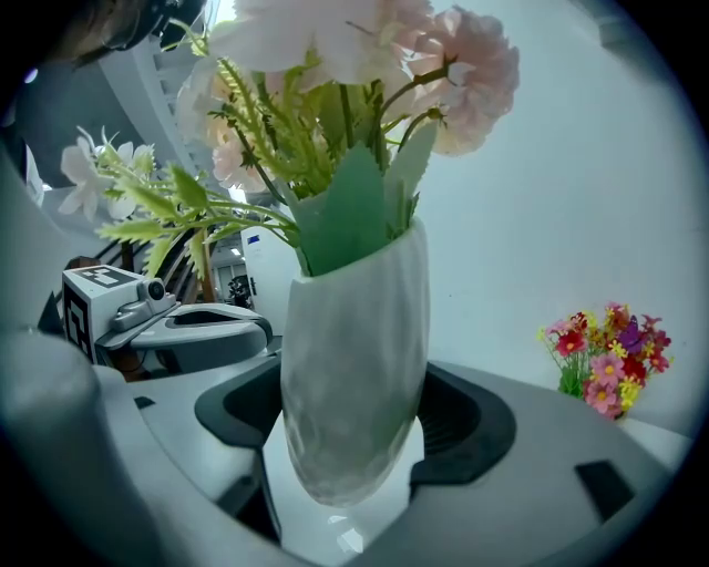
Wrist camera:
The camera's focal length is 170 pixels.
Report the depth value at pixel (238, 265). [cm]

373.6 cm

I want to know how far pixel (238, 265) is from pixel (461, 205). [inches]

184.4 in

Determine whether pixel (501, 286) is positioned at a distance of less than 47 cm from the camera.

yes

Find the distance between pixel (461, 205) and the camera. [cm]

28.2 cm

